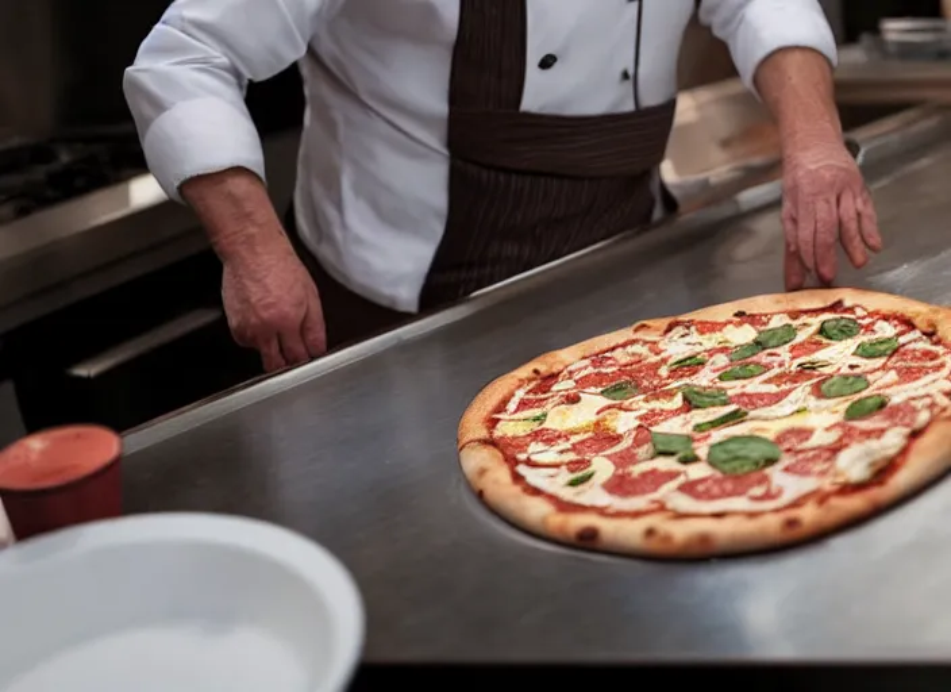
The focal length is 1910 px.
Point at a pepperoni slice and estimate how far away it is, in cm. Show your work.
Location: (724, 485)
Endpoints: (680, 491), (769, 480)
Size in the image = sqrt((769 - 680)^2 + (491 - 480)^2) = 90 px
Physical size: about 6.0 cm
Depth = focal length * physical size / size in the image = 1910 * 6.0 / 90 = 127.3 cm
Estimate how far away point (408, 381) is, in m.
1.50
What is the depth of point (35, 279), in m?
1.87
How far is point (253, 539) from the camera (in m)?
1.18
